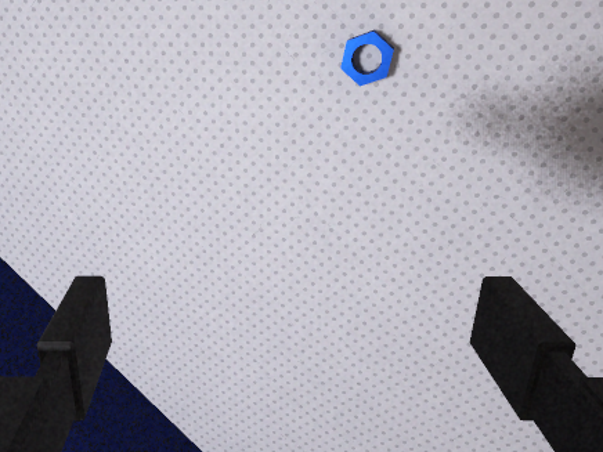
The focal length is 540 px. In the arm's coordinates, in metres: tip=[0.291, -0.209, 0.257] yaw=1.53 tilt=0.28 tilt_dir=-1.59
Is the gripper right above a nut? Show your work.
Nut: at (351, 67)
Going straight down, the gripper lands at: (371, 79)
Error right in the image ~ -0.014 m
Error up in the image ~ 0.007 m
Image right, in the arm's axes = (cos(yaw), sin(yaw)) = (cos(1.53), sin(1.53)) = (0.041, 0.999)
Image up, in the arm's axes = (-sin(yaw), cos(yaw)) = (-0.999, 0.041)
Move = error right * image right + error up * image up = -0.014 * (0.041, 0.999) + 0.007 * (-0.999, 0.041) = (-0.008, -0.014) m
Target = tip + move = (0.291, -0.209) + (-0.008, -0.014) = (0.283, -0.223) m
Length of the move = sqrt((-0.008)**2 + (-0.014)**2) = 0.016 m
Lined up (within 0.02 m)? 0.016 < 0.02, so yes
